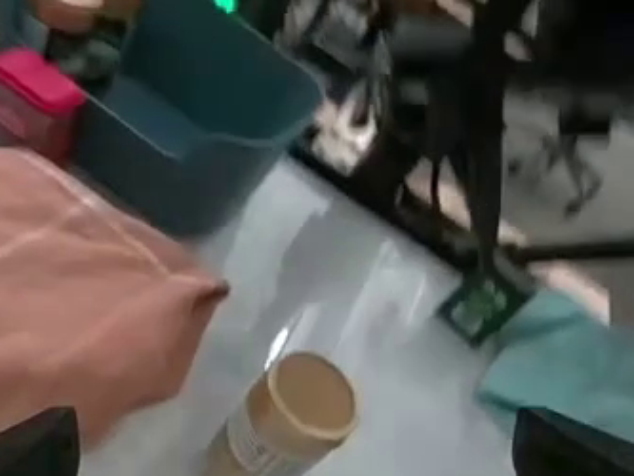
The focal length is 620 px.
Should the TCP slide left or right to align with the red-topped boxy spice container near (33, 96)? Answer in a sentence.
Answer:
In the photo, the red-topped boxy spice container near (33, 96) is found to the left of the gripper.
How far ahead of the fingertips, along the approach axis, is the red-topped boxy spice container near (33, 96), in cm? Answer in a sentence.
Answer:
The gripper's remaining advance to be level with the red-topped boxy spice container near (33, 96) is 38.5 centimetres.
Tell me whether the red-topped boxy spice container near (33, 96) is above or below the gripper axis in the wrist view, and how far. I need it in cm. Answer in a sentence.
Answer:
In the wrist view, the vertical jog that puts the tool tip in line with the red-topped boxy spice container near (33, 96) is 6.4 centimetres up.
